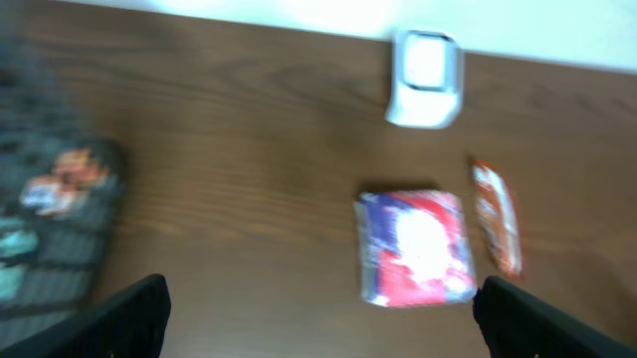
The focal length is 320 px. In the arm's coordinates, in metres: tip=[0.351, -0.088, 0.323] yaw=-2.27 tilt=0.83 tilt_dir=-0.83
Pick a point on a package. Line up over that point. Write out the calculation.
Package: at (416, 269)
Spot straight below the gripper: (281, 300)
Gap right in the image ≈ 0.154 m
Gap up in the image ≈ 0.036 m
Image right, in the arm's axes = (cos(yaw), sin(yaw)) = (cos(-2.27), sin(-2.27)) = (-0.644, -0.765)
Image up, in the arm's axes = (-sin(yaw), cos(yaw)) = (0.765, -0.644)
Move = gap right * image right + gap up * image up = 0.154 * (-0.644, -0.765) + 0.036 * (0.765, -0.644) = (-0.072, -0.141) m
Goal = tip + move = (0.351, -0.088) + (-0.072, -0.141) = (0.279, -0.229) m
Distance to move = sqrt((-0.072)^2 + (-0.141)^2) = 0.158 m
Lined up already (within 0.02 m)? 0.158 >= 0.02, so no
